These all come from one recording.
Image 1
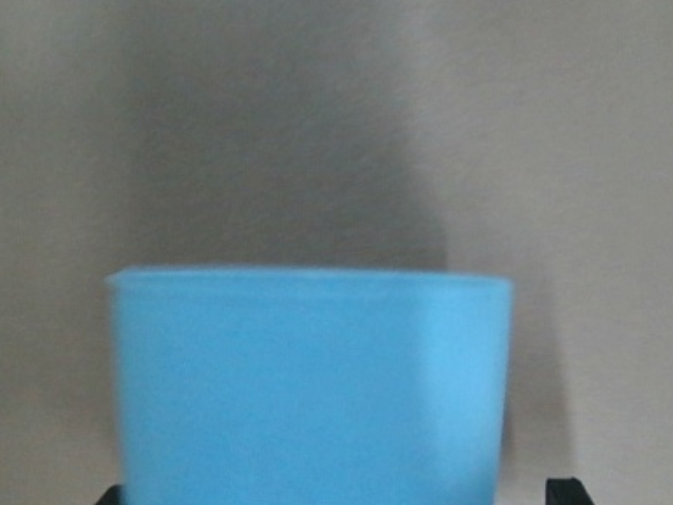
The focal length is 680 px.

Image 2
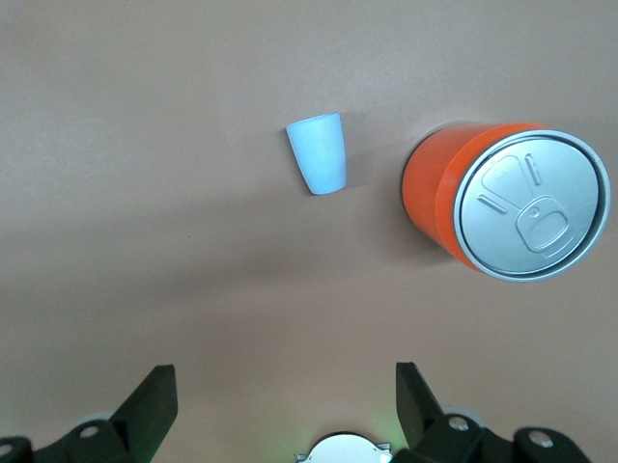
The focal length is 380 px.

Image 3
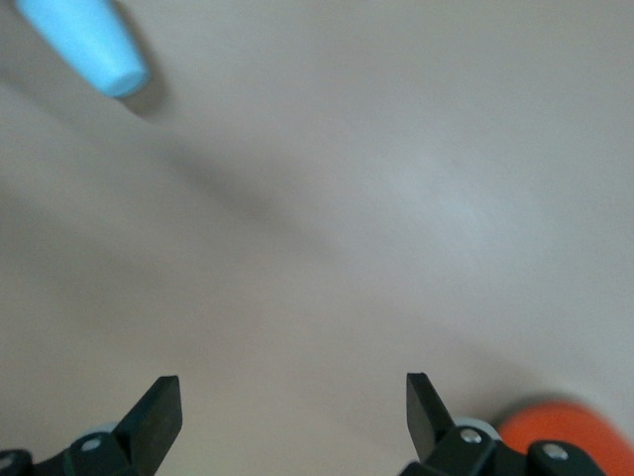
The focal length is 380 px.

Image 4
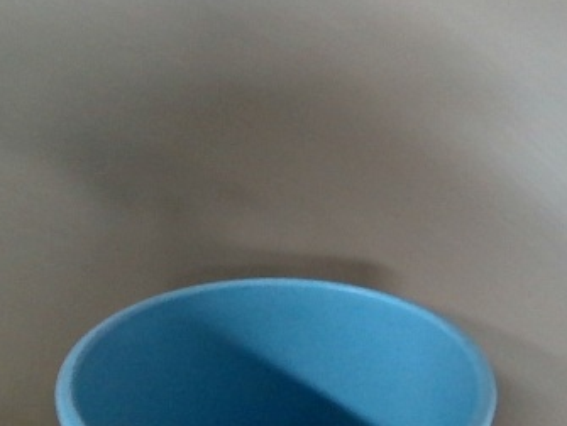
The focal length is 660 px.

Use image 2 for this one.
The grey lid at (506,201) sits 392 mm from the camera.
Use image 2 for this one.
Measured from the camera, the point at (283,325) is 650 mm away.
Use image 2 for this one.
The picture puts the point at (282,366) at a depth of 672 mm.
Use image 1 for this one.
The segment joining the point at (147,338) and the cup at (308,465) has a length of 38 mm.
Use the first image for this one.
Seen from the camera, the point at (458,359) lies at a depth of 132 mm.
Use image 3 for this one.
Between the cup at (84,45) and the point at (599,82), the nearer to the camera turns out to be the cup at (84,45).
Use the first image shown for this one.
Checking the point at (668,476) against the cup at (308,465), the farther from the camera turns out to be the point at (668,476).
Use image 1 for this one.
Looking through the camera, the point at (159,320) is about 127 mm away.
